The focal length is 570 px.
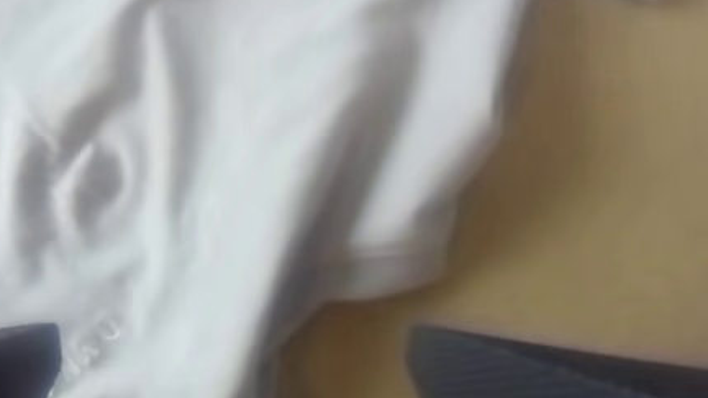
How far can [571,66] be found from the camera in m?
0.28

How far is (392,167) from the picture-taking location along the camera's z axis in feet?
0.78

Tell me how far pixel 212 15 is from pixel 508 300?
20.5 cm

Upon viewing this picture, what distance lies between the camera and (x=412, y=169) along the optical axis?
0.774ft

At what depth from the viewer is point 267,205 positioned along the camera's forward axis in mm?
235

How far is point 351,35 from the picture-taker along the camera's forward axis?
0.26 meters

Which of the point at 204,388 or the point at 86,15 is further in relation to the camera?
the point at 86,15

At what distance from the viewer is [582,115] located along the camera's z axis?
0.890 feet

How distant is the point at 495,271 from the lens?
26.0 cm

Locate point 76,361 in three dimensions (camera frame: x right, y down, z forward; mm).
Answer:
(-136, 83, 248)

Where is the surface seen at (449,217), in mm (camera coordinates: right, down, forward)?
(44, 8, 255)

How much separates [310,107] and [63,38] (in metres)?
0.15

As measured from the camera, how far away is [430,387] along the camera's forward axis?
4.14 inches

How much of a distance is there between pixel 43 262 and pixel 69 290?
0.02m

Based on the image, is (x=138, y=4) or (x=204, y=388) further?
(x=138, y=4)

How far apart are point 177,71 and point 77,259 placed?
109 mm

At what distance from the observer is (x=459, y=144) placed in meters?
0.23

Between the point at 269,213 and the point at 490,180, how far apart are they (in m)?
0.11

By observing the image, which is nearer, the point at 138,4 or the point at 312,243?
the point at 312,243

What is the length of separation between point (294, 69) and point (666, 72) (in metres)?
0.21

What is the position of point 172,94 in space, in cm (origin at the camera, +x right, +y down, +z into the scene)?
(-9.0, -5.3, 26.9)
